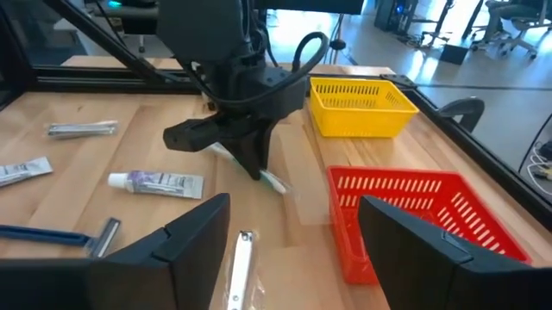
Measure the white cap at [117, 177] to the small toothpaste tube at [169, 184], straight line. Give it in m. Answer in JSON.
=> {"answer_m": 0.057}
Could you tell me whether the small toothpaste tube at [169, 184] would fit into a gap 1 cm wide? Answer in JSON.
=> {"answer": false}
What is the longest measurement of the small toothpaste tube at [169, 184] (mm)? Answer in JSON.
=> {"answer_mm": 103}
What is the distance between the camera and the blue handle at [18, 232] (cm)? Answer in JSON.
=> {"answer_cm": 26.0}
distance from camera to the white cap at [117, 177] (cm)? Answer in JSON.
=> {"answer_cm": 31.0}
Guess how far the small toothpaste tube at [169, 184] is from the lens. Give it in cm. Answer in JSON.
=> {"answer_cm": 31.7}
